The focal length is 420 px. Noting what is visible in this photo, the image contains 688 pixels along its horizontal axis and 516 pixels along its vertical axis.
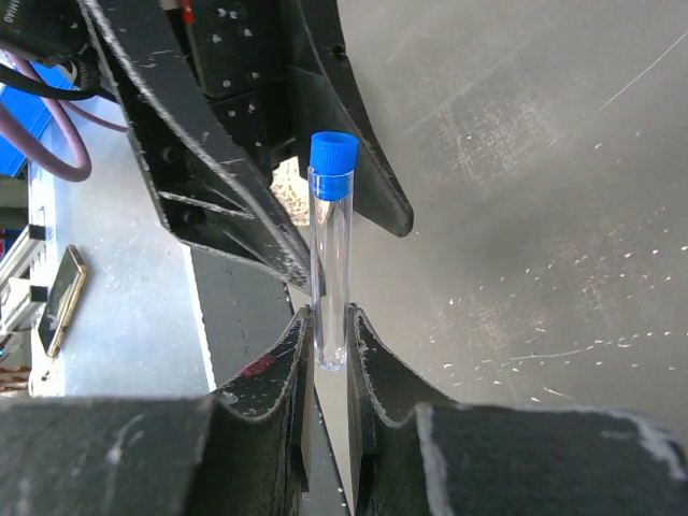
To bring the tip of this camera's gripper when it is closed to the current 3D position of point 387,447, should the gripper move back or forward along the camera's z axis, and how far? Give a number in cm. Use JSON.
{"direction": "back", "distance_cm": 10.3}

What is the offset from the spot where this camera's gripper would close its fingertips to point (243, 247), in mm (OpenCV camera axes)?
(-39, -26, 29)

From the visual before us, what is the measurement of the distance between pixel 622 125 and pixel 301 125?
0.177 m

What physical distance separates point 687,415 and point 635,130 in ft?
0.483

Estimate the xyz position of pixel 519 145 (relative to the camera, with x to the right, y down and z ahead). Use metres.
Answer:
(0.110, -0.073, 0.263)

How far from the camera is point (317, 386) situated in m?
0.339

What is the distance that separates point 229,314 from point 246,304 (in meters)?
0.025

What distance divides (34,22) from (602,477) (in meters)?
0.248

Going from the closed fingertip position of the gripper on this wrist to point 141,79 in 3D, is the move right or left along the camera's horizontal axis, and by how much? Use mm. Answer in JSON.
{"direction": "left", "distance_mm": 63}

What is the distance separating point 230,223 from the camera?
0.179 m

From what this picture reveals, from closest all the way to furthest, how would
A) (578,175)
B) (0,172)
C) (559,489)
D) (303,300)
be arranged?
1. (559,489)
2. (578,175)
3. (303,300)
4. (0,172)

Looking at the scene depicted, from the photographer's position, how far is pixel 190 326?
1.454 ft

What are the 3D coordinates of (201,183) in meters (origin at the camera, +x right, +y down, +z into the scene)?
(-0.060, -0.033, 0.178)

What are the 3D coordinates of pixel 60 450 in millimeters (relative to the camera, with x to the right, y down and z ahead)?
(-21, 14, 31)

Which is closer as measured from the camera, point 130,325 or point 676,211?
point 676,211

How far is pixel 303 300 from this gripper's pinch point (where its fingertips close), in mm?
212

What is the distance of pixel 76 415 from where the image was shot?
0.109 feet

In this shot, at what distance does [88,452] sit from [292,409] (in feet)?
0.139

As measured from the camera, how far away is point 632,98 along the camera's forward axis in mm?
228

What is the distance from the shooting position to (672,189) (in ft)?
0.699

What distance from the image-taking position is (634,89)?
0.749 feet

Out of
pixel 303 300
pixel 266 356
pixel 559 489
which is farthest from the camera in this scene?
pixel 303 300

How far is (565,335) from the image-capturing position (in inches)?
9.22

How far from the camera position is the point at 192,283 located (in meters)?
0.450

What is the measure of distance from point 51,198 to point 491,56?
2.587 feet

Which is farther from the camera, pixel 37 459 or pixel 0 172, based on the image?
pixel 0 172

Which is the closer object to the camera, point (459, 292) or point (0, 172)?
point (459, 292)
